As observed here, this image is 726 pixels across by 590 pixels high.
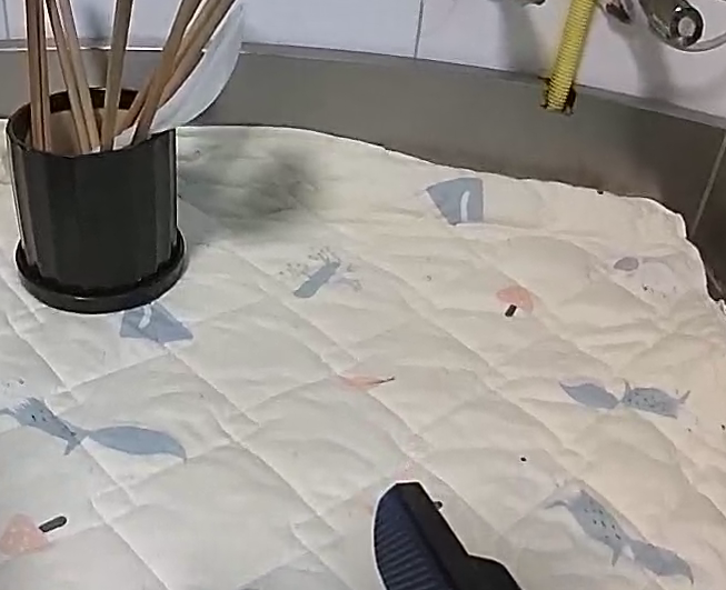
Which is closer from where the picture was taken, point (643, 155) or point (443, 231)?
point (443, 231)

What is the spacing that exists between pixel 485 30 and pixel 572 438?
12.46 inches

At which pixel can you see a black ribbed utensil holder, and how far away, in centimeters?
(100,220), 36.5 centimeters

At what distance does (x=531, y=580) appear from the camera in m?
0.303

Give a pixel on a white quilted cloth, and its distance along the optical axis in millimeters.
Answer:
(269, 378), 381 millimeters

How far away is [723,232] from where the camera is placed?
1.872 feet

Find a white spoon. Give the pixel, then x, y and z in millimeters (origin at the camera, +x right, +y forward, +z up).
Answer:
(214, 63), at (-71, 327, 118)

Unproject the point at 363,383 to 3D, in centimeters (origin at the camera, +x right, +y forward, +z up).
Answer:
(0.1, 39.1, -5.0)

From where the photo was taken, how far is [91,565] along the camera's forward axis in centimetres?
26.8

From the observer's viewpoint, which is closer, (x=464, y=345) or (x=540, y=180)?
(x=464, y=345)

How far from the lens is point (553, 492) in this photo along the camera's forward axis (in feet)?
1.140

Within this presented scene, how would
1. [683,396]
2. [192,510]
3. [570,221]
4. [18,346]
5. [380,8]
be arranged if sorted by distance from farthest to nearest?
[570,221], [380,8], [683,396], [18,346], [192,510]

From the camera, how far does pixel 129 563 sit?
0.273 metres

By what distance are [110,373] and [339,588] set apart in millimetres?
177

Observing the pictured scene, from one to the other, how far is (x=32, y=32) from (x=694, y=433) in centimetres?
48.8

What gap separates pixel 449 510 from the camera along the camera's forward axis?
330mm

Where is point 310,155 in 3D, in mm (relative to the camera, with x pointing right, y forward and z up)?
(-38, 521, 108)

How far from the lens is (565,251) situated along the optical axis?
52.4 centimetres

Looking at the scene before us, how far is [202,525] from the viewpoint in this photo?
0.298 m

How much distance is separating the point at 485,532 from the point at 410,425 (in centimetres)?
7.6
